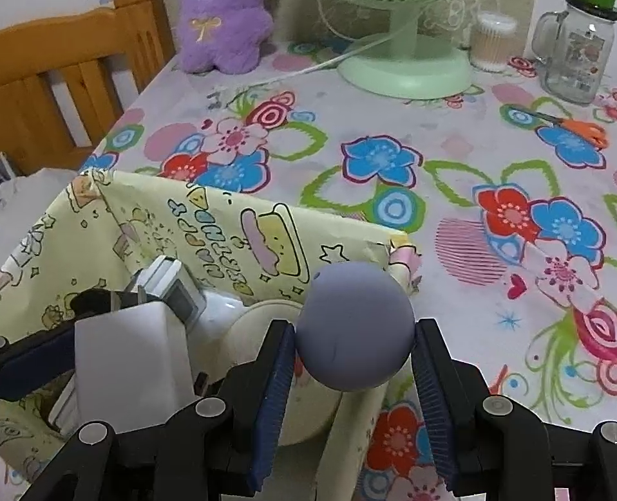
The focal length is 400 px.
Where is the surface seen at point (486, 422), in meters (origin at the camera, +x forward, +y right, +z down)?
(0.071, 0.036, 0.036)

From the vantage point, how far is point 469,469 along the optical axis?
0.211 ft

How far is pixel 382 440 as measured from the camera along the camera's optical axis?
19.6cm

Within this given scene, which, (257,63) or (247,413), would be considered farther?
(257,63)

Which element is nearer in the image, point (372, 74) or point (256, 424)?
point (256, 424)

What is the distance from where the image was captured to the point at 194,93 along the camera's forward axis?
0.453 metres

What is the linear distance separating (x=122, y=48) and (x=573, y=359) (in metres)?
0.695

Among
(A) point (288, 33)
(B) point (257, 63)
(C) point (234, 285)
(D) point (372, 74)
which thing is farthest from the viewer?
(A) point (288, 33)

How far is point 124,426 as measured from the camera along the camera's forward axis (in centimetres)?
10.5

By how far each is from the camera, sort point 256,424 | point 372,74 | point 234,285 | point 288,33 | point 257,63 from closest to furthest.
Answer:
point 256,424
point 234,285
point 372,74
point 257,63
point 288,33

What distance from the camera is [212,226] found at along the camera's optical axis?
0.641 feet

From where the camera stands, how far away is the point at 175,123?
412 millimetres

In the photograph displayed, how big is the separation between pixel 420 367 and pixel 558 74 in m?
0.471

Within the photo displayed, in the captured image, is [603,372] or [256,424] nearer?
[256,424]

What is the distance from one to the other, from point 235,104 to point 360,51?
170 millimetres

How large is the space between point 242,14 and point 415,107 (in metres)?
0.247

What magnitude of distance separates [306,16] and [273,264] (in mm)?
468

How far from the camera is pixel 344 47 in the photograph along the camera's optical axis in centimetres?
50.6

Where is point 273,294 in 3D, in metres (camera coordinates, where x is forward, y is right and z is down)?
(0.215, -0.019, 0.024)

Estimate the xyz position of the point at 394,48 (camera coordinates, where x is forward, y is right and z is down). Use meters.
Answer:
(0.424, 0.099, -0.243)

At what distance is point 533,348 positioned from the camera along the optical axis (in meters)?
0.217

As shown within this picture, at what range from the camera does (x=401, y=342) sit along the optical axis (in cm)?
11.1

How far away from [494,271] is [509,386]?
0.086 metres
